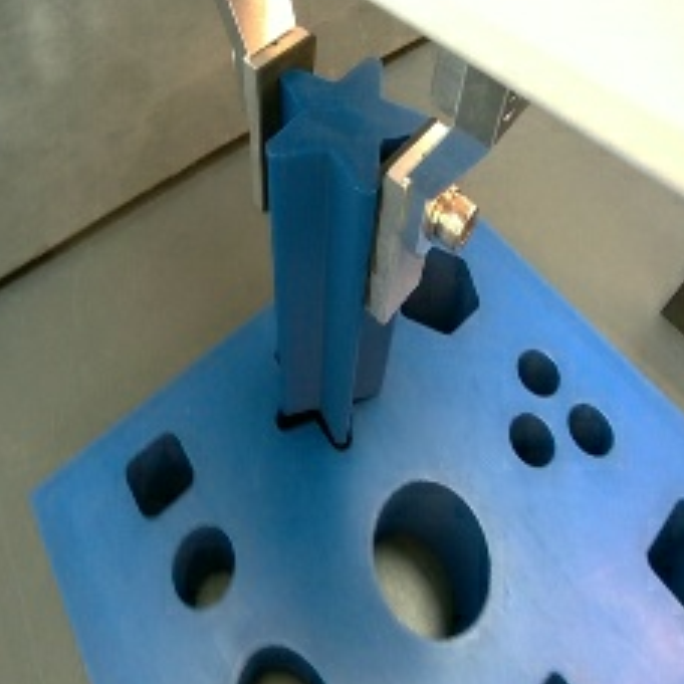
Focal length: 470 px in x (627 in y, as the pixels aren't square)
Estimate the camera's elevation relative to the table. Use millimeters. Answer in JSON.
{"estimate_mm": 222}

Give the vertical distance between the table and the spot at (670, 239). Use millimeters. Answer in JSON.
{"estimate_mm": 0}

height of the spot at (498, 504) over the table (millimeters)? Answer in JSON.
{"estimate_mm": 50}

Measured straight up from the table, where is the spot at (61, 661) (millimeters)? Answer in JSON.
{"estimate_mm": 0}

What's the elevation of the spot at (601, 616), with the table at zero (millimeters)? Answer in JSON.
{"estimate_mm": 50}

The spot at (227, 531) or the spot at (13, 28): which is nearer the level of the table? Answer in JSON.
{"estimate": "spot at (227, 531)"}

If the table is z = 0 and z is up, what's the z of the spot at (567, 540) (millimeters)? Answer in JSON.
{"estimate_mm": 50}

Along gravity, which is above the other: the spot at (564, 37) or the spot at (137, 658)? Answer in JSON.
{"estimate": "spot at (564, 37)"}

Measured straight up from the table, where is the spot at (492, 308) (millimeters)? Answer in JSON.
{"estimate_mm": 50}

